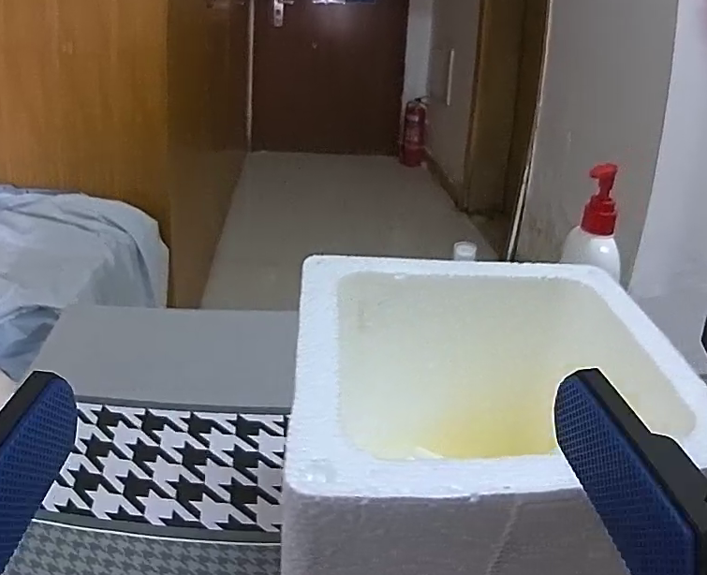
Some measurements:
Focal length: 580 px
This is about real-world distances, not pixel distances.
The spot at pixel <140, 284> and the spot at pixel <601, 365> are 1.21 m apart.
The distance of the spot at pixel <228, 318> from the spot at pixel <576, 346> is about 0.35 m.
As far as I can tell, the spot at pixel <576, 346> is 0.31 m from the camera.
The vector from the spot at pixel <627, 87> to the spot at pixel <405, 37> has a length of 2.46 m.
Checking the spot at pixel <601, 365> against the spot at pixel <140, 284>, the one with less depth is the spot at pixel <601, 365>.
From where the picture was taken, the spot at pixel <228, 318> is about 0.56 m away.
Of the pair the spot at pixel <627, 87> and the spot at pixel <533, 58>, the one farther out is the spot at pixel <533, 58>.
